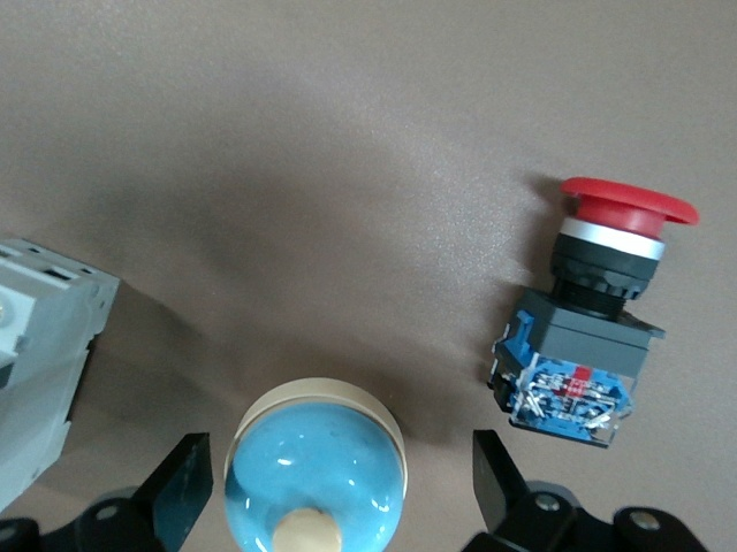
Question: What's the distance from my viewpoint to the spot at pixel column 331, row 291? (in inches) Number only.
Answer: 6.1

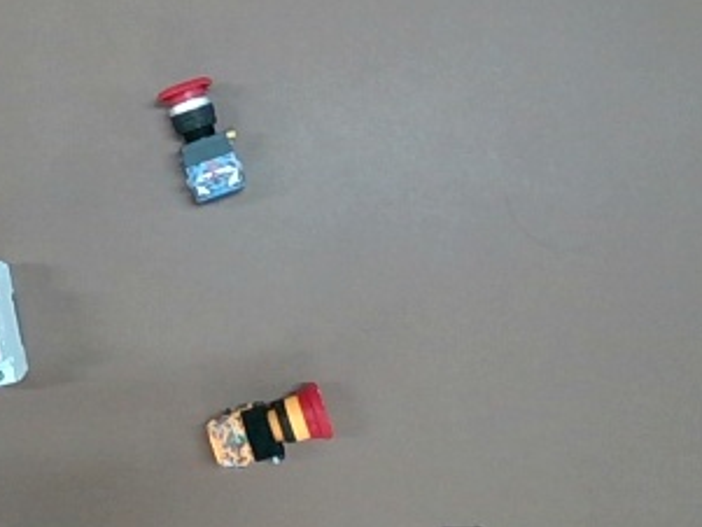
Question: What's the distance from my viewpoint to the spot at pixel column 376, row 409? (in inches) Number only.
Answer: 24.3

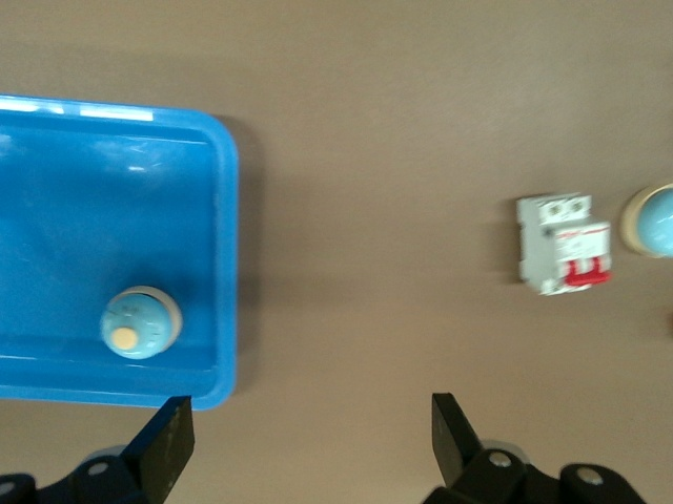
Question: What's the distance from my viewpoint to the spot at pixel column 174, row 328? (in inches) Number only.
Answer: 14.5

